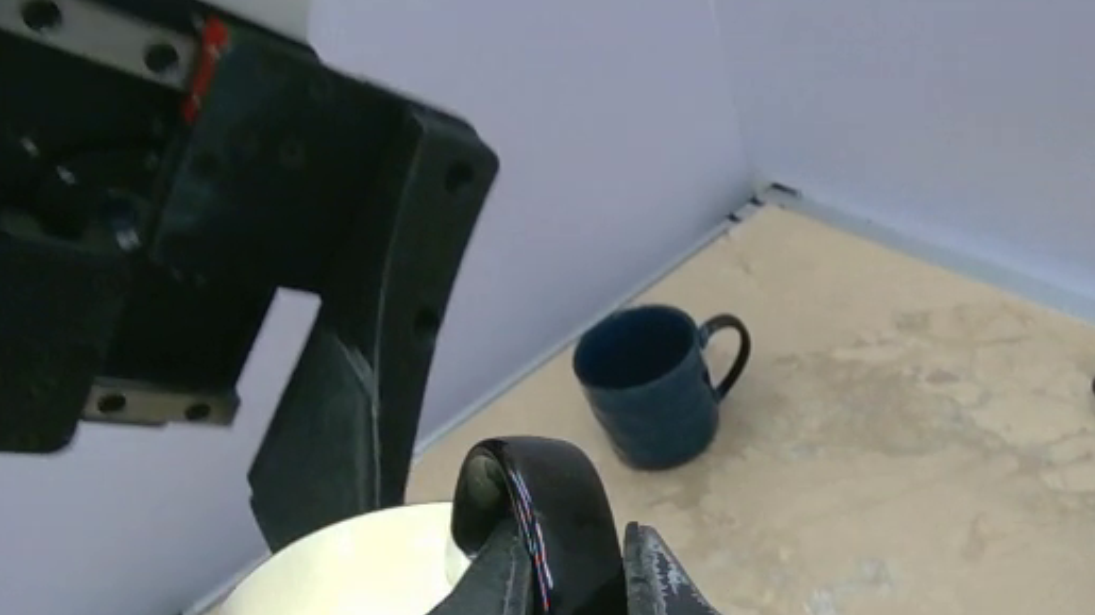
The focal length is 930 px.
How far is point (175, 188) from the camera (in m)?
0.177
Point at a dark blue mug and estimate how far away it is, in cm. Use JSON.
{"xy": [653, 396], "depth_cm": 61.3}
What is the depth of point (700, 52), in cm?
81.5
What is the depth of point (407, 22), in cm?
66.2
